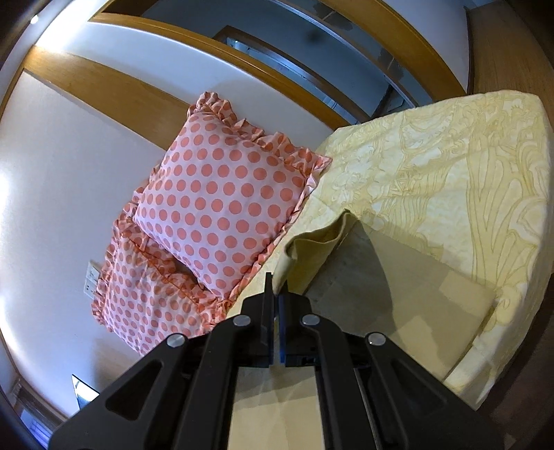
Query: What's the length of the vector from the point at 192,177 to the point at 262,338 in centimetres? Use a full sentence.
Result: The distance from the point at 192,177 to the point at 262,338 is 45.7 centimetres.
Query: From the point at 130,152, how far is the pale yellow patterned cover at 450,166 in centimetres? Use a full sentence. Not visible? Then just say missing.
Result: The pale yellow patterned cover at 450,166 lies at a distance from the point at 130,152 of about 77.9 centimetres.
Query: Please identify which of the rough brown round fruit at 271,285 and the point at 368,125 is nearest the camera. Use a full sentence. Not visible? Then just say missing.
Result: missing
